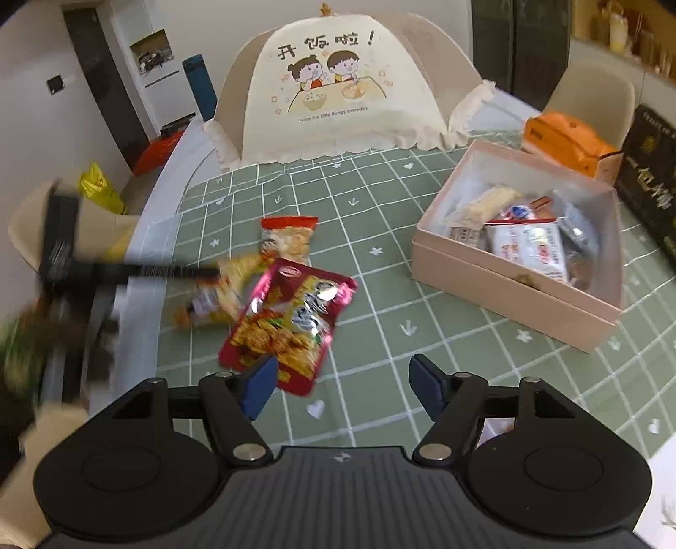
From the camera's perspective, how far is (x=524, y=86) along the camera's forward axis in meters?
1.260

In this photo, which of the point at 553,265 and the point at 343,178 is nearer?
the point at 553,265

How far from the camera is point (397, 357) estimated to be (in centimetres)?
26.2

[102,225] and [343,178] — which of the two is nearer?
[343,178]

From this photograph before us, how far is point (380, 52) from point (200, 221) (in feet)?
1.364

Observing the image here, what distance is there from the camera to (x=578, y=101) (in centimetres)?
80.8

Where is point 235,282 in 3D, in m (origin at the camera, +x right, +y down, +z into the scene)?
(-0.111, -0.004, 0.317)

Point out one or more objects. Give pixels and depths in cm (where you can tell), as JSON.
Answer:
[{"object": "black box", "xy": [651, 168]}, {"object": "yellow packet", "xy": [223, 291], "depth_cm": 30.7}, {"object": "smaller red-topped packet", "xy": [287, 238], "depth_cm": 35.7}, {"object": "orange tissue pack", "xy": [566, 141], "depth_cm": 33.6}, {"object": "cream mesh food cover", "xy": [333, 88]}, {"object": "pink box", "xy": [507, 287], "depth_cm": 23.8}]

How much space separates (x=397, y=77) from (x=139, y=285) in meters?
0.516

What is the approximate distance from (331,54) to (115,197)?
2325mm

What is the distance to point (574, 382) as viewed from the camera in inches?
8.33

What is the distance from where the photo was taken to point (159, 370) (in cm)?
28.8

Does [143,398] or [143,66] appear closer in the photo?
[143,398]

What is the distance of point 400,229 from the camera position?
358 mm

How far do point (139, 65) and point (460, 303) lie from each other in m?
4.423

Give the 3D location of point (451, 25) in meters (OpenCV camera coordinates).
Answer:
(0.686, -1.621, 1.375)

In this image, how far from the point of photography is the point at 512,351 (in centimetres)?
24.4

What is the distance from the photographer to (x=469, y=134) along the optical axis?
480mm
